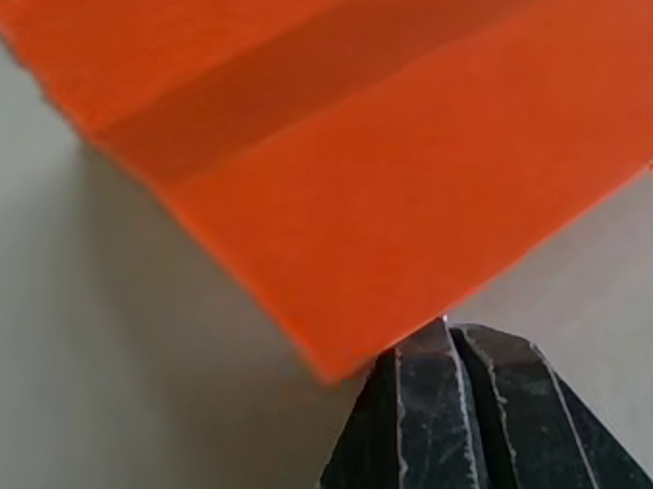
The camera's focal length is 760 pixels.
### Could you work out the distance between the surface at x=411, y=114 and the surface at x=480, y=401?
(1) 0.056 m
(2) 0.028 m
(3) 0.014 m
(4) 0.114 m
(1)

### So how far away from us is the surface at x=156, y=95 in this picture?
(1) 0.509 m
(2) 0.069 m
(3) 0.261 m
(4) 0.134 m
(4)

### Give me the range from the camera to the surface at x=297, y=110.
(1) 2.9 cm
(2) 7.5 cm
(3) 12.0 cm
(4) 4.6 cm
(3)

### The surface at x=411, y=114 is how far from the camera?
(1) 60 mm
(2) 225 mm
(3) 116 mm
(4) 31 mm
(3)

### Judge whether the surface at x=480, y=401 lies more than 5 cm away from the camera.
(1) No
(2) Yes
(2)

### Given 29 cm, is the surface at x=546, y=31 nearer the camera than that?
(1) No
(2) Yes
(2)

